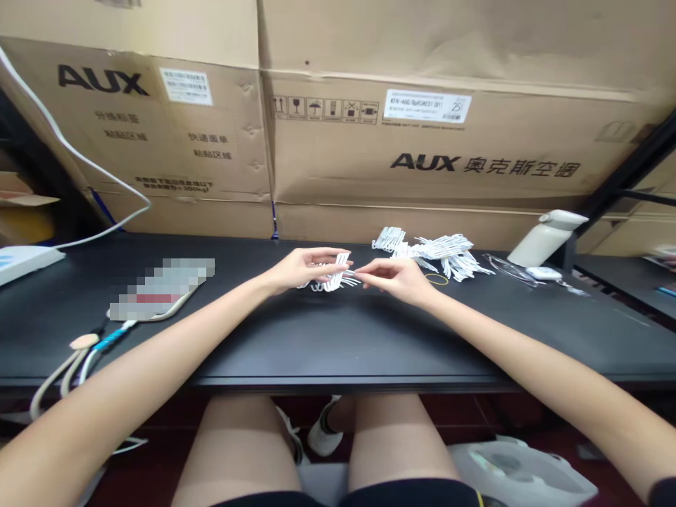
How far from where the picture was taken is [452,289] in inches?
16.87

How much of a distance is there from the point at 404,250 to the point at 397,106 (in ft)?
1.106

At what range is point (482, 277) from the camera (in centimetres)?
46.6

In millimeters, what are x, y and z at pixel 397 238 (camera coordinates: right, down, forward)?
(142, -49, 522)

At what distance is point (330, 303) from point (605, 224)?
78.1 centimetres

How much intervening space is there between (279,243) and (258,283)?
11.88 inches

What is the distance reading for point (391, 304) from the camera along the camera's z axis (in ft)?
1.239

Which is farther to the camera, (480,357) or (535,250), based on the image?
(535,250)

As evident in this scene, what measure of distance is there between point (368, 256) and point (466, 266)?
0.712 ft

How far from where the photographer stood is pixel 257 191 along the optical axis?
1.560 ft

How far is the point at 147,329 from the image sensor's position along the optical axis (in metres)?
0.298

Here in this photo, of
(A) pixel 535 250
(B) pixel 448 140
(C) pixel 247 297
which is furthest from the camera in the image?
(A) pixel 535 250

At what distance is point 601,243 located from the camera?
2.015ft

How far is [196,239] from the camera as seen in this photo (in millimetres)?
564

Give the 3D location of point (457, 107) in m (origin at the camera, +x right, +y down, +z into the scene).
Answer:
(0.204, -0.330, 0.374)

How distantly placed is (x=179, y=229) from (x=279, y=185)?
1.019 feet

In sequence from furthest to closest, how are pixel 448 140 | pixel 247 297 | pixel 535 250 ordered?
pixel 535 250 > pixel 448 140 > pixel 247 297

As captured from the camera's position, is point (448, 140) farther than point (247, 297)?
Yes

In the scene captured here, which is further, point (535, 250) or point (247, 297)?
point (535, 250)

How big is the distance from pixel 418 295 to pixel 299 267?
16.6cm

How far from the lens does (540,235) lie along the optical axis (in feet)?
1.618

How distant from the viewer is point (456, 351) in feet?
0.945

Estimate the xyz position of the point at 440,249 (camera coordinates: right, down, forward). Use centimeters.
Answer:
(21.1, -1.2, 44.9)
